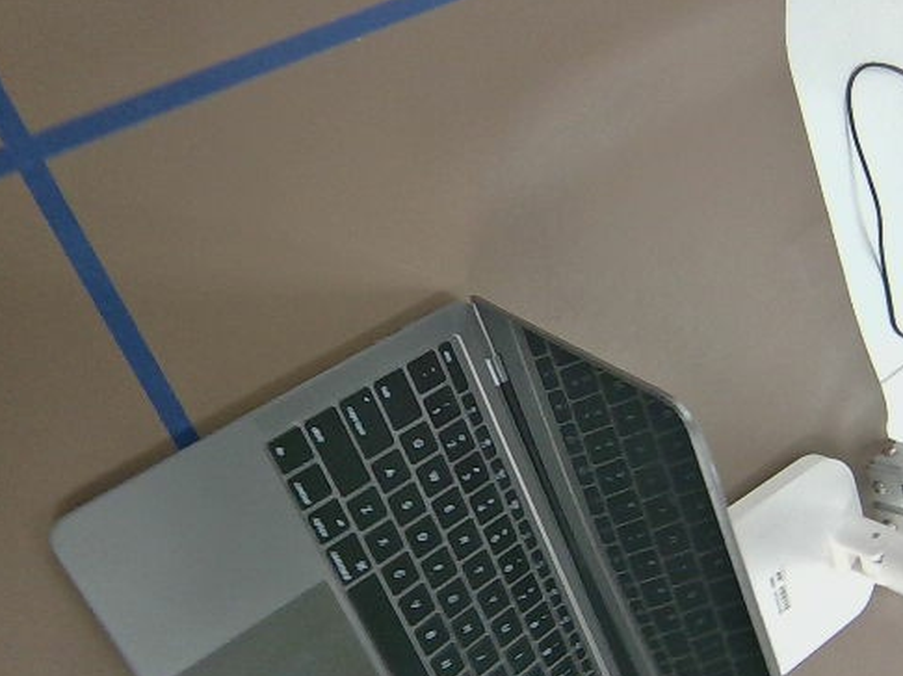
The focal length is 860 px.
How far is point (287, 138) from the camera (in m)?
0.375
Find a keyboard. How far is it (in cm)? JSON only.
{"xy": [409, 496], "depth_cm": 41.7}
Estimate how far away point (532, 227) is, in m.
0.437
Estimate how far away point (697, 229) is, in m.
0.486
